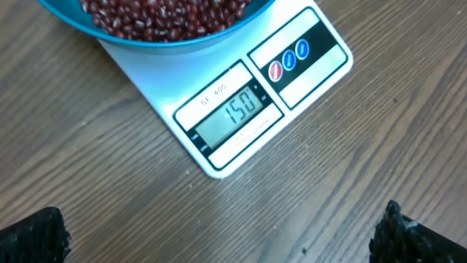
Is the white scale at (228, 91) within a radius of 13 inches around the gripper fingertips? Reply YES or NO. YES
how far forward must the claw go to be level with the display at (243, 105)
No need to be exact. 6 inches
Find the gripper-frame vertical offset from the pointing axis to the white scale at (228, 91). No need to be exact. down 1 inch
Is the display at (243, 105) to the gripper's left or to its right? right
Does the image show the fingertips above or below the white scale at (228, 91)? below
